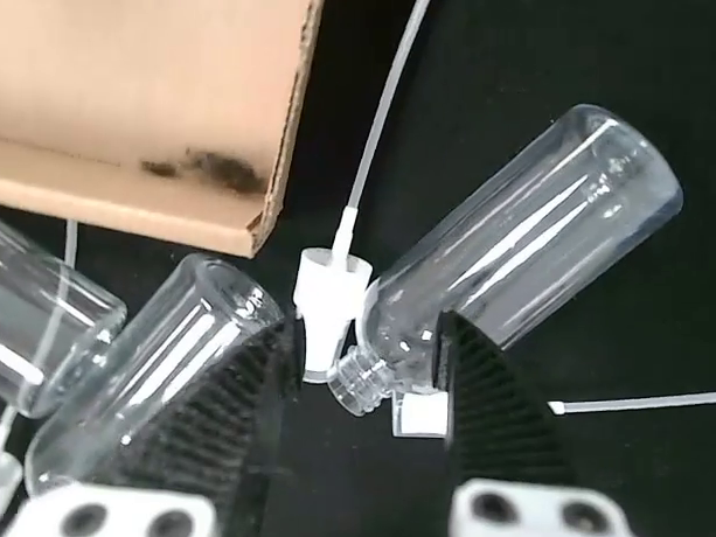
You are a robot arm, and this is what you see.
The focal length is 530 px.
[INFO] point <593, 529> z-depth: 7.5 cm
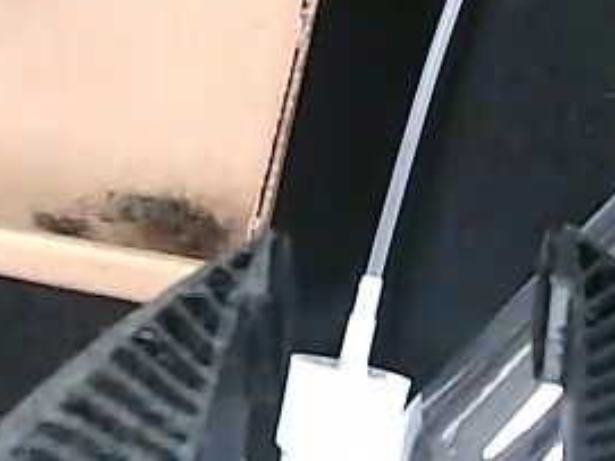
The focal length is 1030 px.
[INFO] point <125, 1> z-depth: 21.1 cm
